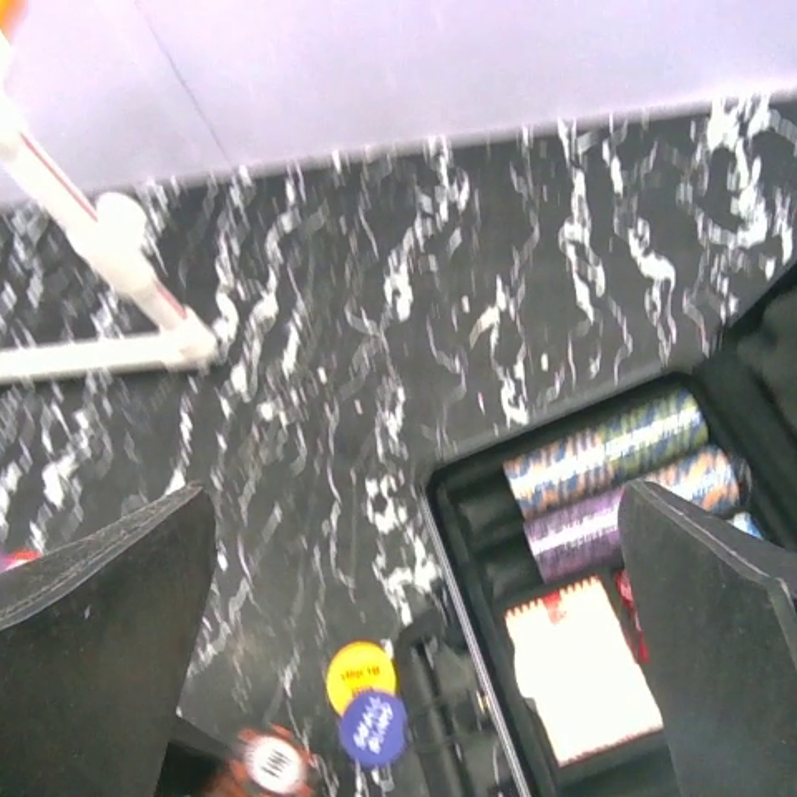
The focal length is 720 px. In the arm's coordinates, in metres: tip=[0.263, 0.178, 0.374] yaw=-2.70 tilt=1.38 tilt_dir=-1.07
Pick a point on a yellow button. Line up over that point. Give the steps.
Yellow button: at (361, 668)
Where the gripper would land: (560, 688)
Error right in the picture ≈ -0.137 m
Error up in the picture ≈ 0.023 m
Picture right, in the arm's axes = (cos(yaw), sin(yaw)) = (cos(-2.70), sin(-2.70)) = (-0.904, -0.427)
Picture up, in the arm's axes = (-sin(yaw), cos(yaw)) = (0.427, -0.904)
Move = error right · picture right + error up · picture up = -0.137 · (-0.904, -0.427) + 0.023 · (0.427, -0.904) = (0.134, 0.038) m
New position = tip + move = (0.263, 0.178) + (0.134, 0.038) = (0.397, 0.216) m
Length of the move = √(0.134² + 0.038²) = 0.139 m
Lined up to begin with (within 0.02 m)? 0.139 ≥ 0.02, so no
